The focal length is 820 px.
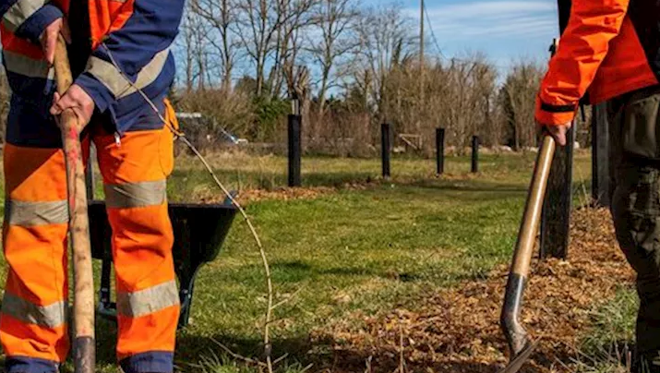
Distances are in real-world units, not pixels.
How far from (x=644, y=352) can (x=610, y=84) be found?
0.98m

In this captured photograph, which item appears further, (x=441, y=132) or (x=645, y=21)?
(x=441, y=132)

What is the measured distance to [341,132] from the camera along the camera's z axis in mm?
29978

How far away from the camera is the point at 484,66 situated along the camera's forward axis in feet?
116

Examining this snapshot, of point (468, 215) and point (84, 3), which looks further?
point (468, 215)

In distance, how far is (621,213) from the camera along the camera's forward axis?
2859mm

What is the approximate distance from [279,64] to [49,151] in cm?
4096

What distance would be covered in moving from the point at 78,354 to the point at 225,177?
40.7ft

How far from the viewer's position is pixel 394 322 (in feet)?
13.9

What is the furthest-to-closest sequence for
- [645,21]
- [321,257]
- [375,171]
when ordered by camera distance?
[375,171], [321,257], [645,21]

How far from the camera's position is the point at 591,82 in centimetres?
285

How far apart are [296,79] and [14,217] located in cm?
4094

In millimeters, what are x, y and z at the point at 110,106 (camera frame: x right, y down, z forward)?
(-755, -276, 2953)

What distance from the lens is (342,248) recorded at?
7828 millimetres

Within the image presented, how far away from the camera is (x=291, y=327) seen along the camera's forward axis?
4.30 metres

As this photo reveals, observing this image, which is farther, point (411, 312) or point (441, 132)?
point (441, 132)

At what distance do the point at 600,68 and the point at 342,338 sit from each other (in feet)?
5.89

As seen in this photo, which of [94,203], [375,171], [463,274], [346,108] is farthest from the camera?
[346,108]

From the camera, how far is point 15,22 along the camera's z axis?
9.73ft

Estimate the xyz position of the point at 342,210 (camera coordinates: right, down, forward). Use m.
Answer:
(0.18, 0.33, 11.72)

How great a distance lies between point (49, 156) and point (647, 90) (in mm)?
2181

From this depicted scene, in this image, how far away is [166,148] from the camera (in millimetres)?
3284

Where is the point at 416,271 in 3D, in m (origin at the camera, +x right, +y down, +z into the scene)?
(0.66, 0.64, 6.17)
